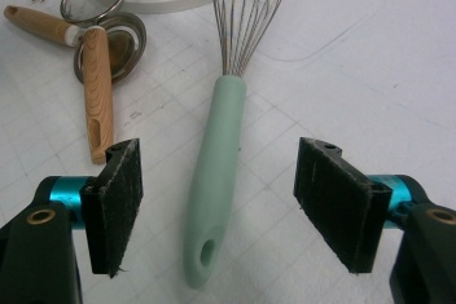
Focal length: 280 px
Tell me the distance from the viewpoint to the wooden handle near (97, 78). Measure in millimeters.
Around 207 millimeters.
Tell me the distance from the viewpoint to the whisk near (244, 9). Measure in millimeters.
Around 260 millimeters.
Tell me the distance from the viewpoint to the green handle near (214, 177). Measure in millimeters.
Around 153 millimeters.
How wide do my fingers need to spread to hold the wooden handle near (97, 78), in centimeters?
Around 1.9 centimeters.
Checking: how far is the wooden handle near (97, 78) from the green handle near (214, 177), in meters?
Around 0.119 meters.
